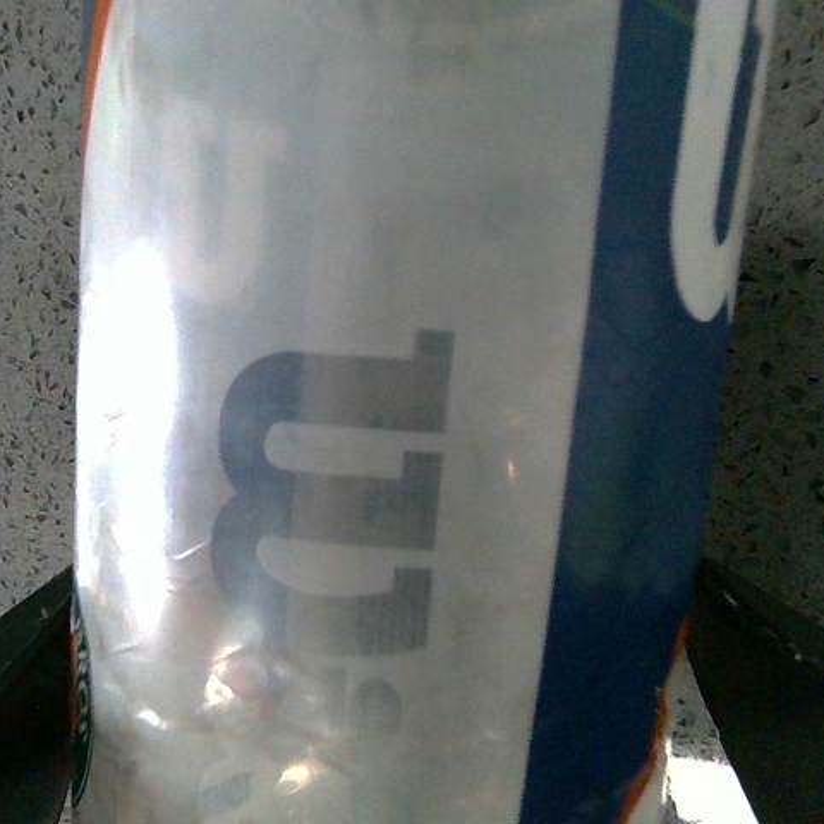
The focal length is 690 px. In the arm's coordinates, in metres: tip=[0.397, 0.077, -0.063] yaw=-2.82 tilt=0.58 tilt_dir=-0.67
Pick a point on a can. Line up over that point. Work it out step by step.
Can: at (409, 248)
Spot straight below the gripper: (382, 573)
Offset right in the picture ≈ 0.011 m
Offset up in the picture ≈ 0.040 m
Picture right, in the arm's axes = (cos(yaw), sin(yaw)) = (cos(-2.82), sin(-2.82)) = (-0.949, -0.316)
Picture up, in the arm's axes = (-sin(yaw), cos(yaw)) = (0.316, -0.949)
Move = offset right × picture right + offset up × picture up = 0.011 × (-0.949, -0.316) + 0.040 × (0.316, -0.949) = (0.002, -0.041) m
New position = tip + move = (0.397, 0.077) + (0.002, -0.041) = (0.399, 0.036) m
Distance to move = √(0.002² + (-0.041)²) = 0.041 m
Lined up to begin with (within 0.02 m)? 0.041 ≥ 0.02, so no
